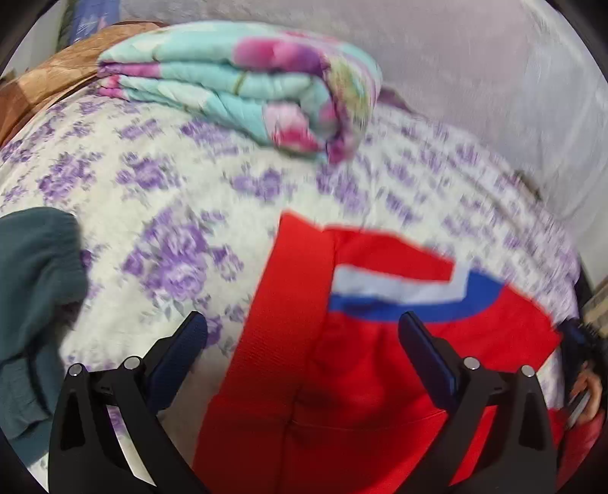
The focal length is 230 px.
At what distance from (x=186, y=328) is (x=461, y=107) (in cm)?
69.1

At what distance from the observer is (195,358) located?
96mm

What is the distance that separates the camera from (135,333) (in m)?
0.09

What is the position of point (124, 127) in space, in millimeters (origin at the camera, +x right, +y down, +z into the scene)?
(-188, -130, 169)

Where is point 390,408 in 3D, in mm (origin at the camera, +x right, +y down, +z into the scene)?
(50, 90, 102)

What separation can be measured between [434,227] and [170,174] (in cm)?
30.0

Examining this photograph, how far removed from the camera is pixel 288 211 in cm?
16.6

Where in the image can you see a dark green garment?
(34, 296)

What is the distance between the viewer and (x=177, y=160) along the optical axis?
169 millimetres

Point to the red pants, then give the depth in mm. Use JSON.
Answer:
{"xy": [342, 380], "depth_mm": 108}

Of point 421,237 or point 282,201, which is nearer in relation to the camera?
point 282,201

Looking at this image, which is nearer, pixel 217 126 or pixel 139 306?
pixel 139 306

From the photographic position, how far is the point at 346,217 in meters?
0.19

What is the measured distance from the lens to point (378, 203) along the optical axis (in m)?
0.24

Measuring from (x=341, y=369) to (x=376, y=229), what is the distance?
0.14 metres

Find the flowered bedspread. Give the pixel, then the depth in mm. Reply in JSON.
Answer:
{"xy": [171, 213], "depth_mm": 139}

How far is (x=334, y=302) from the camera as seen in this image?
137mm

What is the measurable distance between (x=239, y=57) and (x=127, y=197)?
0.18 meters

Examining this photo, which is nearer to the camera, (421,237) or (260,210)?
(260,210)

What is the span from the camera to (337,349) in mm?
118

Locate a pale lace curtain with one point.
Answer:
(475,68)
